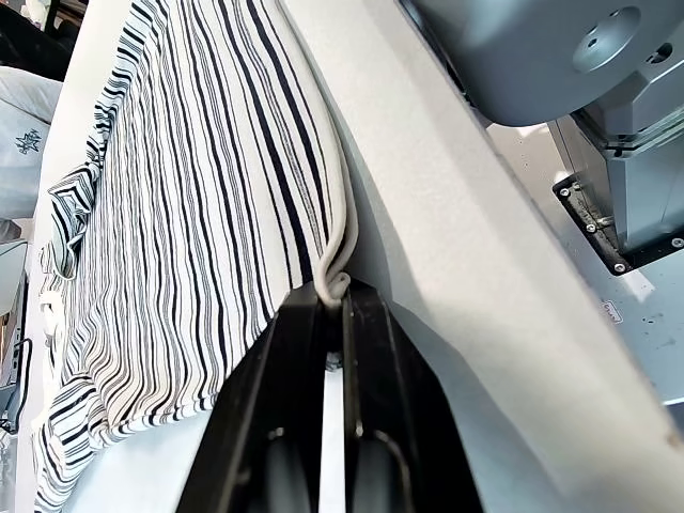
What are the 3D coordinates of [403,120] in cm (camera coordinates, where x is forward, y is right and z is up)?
(10.2, 1.8, 4.9)

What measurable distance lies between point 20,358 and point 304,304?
76.6 centimetres

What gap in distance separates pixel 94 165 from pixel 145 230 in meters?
0.236

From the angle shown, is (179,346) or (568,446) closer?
(568,446)

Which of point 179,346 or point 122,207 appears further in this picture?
point 122,207

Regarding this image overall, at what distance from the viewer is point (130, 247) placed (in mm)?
244

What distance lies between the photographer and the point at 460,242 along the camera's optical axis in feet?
0.278

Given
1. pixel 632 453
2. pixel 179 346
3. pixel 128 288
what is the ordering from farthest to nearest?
pixel 128 288 > pixel 179 346 > pixel 632 453

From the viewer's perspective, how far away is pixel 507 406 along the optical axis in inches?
3.00

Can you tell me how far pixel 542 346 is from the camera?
73 millimetres

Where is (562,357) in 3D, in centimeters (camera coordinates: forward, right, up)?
(7.1, 4.8, -1.8)

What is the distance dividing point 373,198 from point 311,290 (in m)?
0.037

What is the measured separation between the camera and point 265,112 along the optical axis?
0.140 m

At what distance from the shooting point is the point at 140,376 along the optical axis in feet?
0.649

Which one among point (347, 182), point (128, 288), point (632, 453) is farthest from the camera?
point (128, 288)

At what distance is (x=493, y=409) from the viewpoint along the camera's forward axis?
7.8 centimetres

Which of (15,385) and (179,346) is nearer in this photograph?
(179,346)

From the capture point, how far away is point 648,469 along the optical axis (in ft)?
0.205

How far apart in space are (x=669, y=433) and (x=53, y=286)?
583mm

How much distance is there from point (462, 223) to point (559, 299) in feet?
0.093

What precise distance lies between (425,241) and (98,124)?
45.1 cm

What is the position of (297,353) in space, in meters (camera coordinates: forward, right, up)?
(0.065, -0.009, -0.016)

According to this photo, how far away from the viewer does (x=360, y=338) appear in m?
0.067
